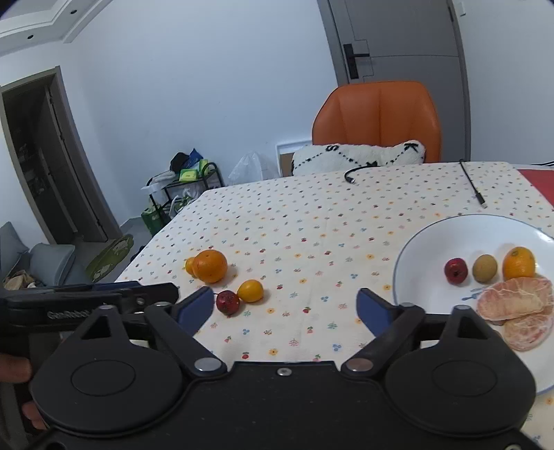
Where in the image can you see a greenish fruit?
(485,267)

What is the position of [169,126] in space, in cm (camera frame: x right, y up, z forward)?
(-94.4, 83.5, 184.8)

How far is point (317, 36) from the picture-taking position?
129.3cm

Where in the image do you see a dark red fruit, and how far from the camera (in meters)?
(228,302), 0.252 meters

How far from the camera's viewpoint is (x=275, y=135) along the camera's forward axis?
5.703 ft

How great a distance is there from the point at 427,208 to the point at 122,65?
2.472 meters

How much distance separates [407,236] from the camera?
0.292 meters

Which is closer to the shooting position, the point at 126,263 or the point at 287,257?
the point at 287,257

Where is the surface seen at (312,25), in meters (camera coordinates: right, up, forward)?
(0.176, 1.280, 1.254)

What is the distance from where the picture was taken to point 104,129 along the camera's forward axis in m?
1.974

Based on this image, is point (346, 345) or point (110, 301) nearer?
point (110, 301)

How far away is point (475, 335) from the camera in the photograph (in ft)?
0.212

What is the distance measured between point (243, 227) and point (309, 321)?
221 mm

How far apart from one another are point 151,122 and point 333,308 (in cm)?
223.1

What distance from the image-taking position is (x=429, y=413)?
3.6 cm

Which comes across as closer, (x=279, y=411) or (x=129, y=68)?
(x=279, y=411)

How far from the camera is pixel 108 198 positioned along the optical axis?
2272 millimetres

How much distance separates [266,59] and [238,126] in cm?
53.8

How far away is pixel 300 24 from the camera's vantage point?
126.4 cm

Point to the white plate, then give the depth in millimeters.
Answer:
[429,242], 231 millimeters
